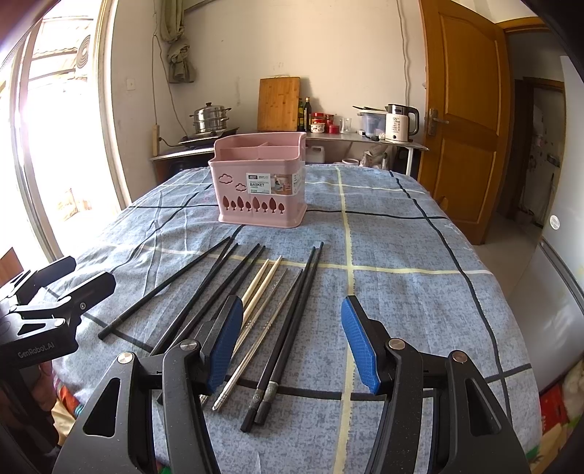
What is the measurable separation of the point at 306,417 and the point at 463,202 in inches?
69.60

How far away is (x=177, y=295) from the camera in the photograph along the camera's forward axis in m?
0.232

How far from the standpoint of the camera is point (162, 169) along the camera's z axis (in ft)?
4.679

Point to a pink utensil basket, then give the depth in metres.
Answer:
[261,182], 0.324 metres

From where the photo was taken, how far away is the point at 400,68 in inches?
44.14

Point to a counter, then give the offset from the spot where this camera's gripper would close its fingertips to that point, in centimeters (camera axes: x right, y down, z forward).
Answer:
[358, 139], offset (39.6, -65.9, 104.6)

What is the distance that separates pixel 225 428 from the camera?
0.119 meters

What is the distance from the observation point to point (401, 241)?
29.8 cm

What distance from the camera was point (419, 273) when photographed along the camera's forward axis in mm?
243

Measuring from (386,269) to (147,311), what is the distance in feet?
0.938

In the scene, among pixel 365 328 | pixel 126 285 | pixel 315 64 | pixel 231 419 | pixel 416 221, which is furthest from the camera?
pixel 315 64

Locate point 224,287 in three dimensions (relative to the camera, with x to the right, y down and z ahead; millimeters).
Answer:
(-74, 48, 244)

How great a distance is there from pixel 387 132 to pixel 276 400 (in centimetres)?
136.5

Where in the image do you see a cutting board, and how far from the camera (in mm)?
(279, 104), 1402 mm

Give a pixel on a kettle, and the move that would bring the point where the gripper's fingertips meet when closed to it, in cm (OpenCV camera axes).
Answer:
(400, 122), offset (61.5, -72.4, 88.8)

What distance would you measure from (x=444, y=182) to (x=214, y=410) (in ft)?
5.446

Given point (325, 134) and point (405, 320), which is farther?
point (325, 134)

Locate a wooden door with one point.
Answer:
(464, 109)

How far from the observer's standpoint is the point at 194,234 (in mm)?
339

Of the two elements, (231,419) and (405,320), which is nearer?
(231,419)

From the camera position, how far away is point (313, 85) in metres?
1.333

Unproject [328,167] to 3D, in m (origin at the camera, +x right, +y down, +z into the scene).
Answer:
(0.109, -0.222, 0.616)
